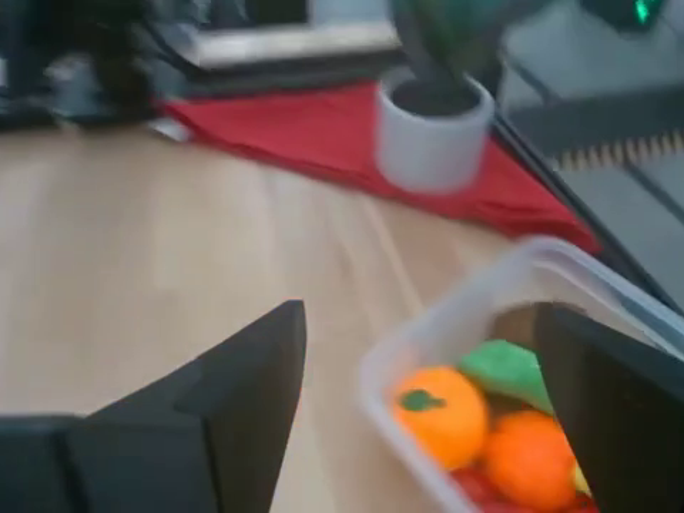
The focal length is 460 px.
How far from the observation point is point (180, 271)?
1.186 feet

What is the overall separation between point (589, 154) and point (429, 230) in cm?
179.7

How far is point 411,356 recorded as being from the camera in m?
0.26

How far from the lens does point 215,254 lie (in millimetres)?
373

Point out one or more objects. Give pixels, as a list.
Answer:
- tupperware (527, 358)

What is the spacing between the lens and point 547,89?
2.23 metres

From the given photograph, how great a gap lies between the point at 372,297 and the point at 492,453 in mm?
141

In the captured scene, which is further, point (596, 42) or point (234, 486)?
point (596, 42)

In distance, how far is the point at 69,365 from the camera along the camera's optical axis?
1.013 ft

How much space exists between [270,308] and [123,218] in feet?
0.53

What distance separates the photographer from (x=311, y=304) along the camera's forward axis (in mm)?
340

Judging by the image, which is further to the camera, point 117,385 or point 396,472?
point 117,385

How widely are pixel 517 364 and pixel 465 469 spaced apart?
0.06m

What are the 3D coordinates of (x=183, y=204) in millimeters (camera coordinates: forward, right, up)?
(413, -138, 46)

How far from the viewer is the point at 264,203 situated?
0.41m

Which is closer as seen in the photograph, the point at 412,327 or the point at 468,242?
the point at 412,327

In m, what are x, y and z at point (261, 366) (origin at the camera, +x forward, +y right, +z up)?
(0.082, -0.014, -0.019)

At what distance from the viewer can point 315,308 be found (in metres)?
0.34
